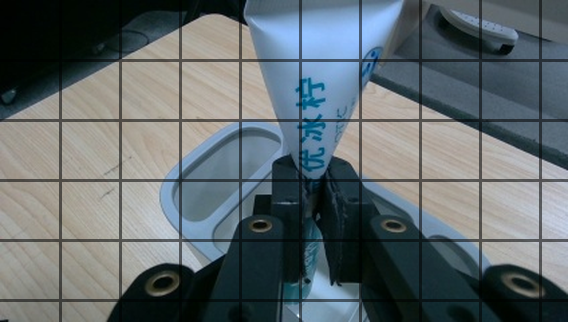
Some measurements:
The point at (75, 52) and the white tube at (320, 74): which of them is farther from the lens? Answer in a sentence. Out of the point at (75, 52) and the white tube at (320, 74), the one further from the camera is the point at (75, 52).
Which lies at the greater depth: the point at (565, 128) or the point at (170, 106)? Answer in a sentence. Seen from the camera, of the point at (565, 128) and the point at (170, 106) the further one is the point at (565, 128).
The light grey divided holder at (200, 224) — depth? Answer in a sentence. The range from the camera to the light grey divided holder at (200, 224) is 0.130 m.
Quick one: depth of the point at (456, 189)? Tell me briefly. The point at (456, 189) sits 0.280 m from the camera.
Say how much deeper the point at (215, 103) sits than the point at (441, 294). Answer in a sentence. Behind the point at (441, 294), at a greater camera distance, sits the point at (215, 103), by 0.288 m.
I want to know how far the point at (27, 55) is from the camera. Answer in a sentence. From the look of it, the point at (27, 55) is 1.101 m from the camera.
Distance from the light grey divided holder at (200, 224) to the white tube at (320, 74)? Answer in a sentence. Between the white tube at (320, 74) and the light grey divided holder at (200, 224), the distance is 0.092 m.
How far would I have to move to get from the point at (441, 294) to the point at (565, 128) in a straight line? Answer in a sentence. The Euclidean distance from the point at (441, 294) to the point at (565, 128) measures 1.592 m.
